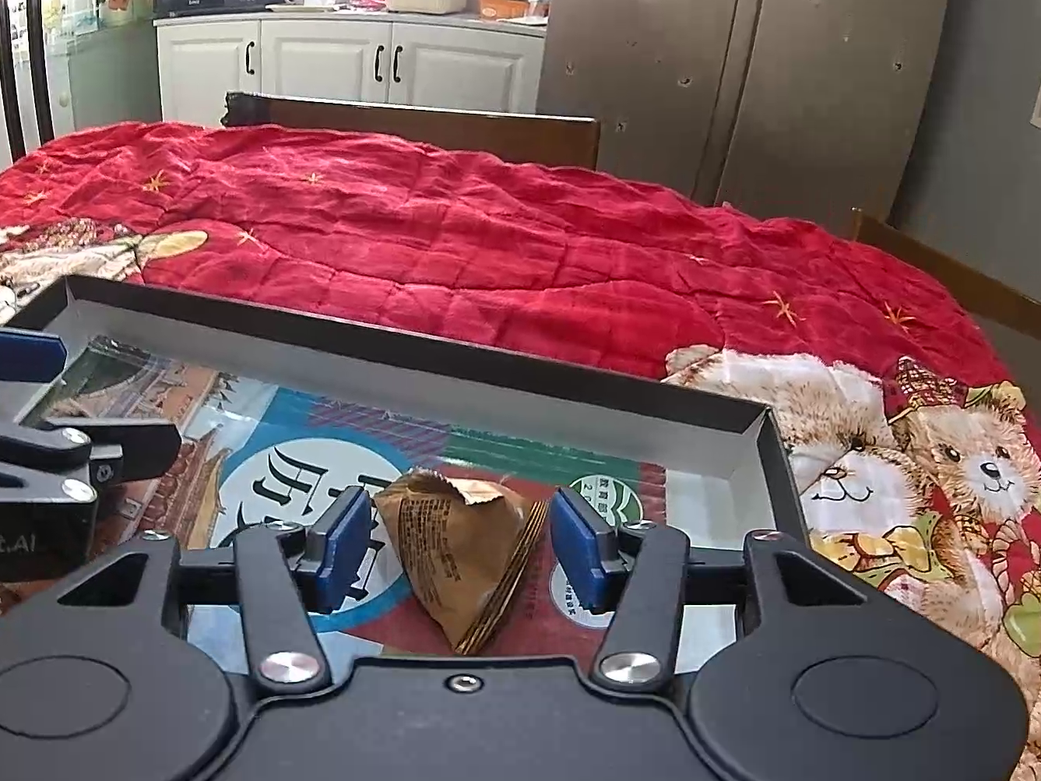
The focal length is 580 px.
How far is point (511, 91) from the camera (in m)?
1.534
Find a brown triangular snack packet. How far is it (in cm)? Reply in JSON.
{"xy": [464, 536], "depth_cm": 14.8}
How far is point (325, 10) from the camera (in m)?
1.519
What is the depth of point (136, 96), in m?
1.807
